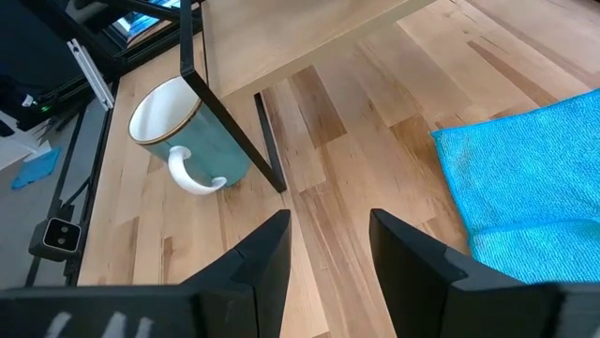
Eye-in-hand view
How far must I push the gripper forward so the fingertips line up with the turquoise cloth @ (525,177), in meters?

roughly 0.147 m

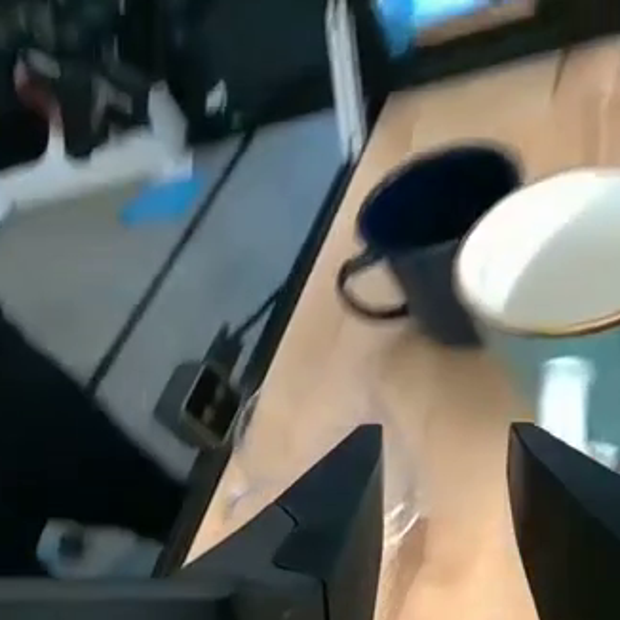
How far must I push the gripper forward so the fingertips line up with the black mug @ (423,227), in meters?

roughly 0.307 m

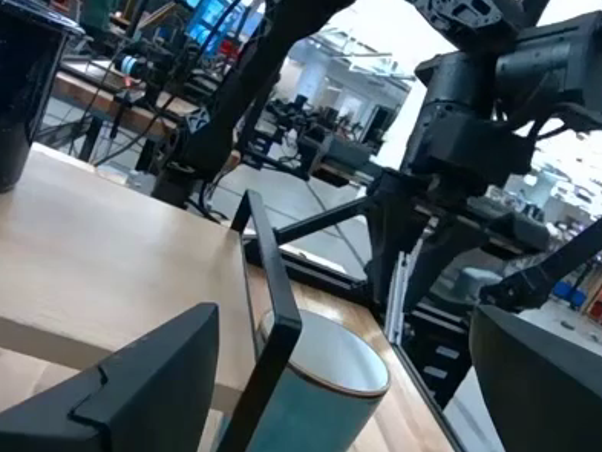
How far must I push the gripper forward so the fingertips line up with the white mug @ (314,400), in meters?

roughly 0.147 m

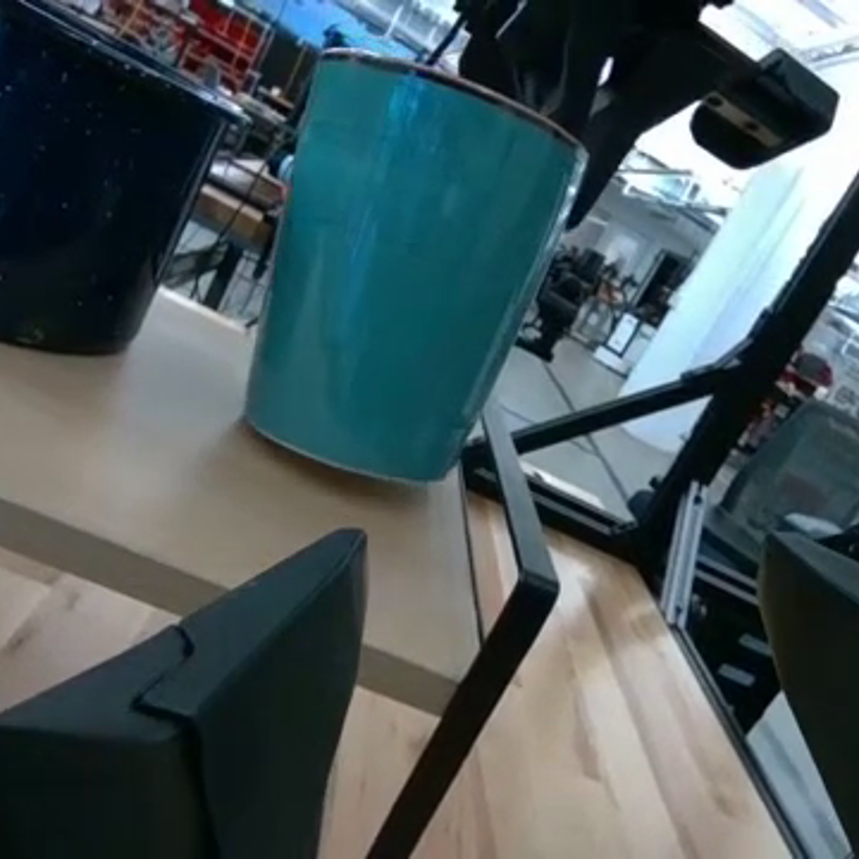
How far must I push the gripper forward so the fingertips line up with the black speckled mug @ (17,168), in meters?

roughly 0.123 m

